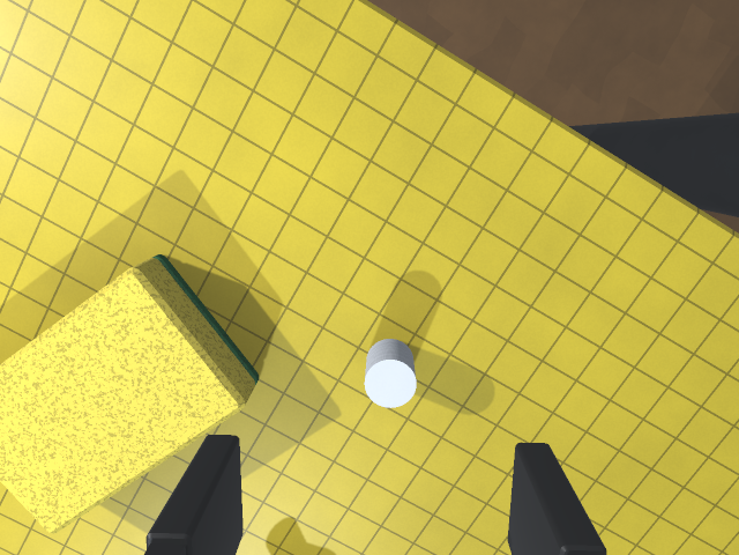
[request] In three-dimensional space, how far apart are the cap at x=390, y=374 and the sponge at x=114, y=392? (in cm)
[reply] Straight line: 10.1 centimeters.
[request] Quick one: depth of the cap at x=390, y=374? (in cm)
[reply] Roughly 21.0 centimeters.
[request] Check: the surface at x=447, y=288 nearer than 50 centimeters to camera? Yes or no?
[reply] Yes
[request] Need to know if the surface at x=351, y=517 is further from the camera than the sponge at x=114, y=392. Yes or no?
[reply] Yes
